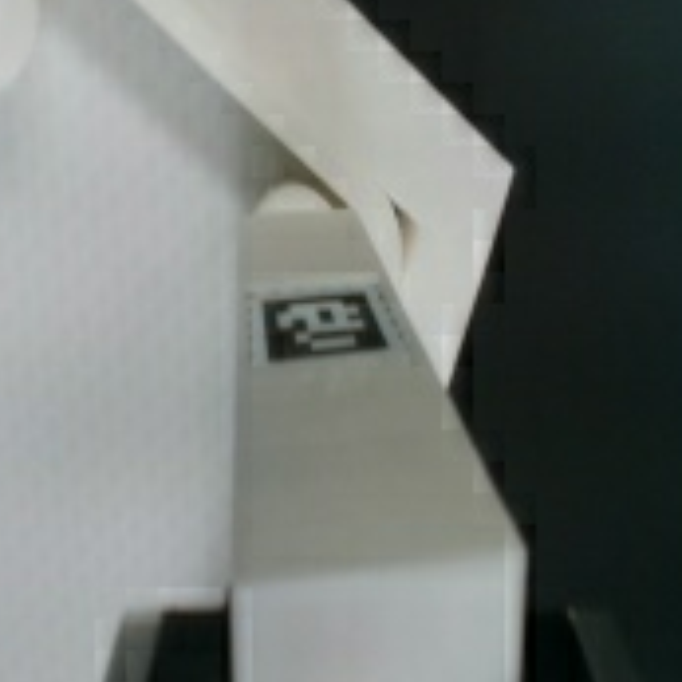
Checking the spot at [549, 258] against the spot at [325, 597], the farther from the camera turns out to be the spot at [549, 258].
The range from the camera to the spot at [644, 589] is 22.2 centimeters.
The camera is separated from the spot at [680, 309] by 21.4 centimeters.
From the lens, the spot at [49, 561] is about 19.8 centimeters away.
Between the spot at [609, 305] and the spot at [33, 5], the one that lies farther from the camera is the spot at [609, 305].
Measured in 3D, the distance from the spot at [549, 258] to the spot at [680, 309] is 4.7 centimeters.
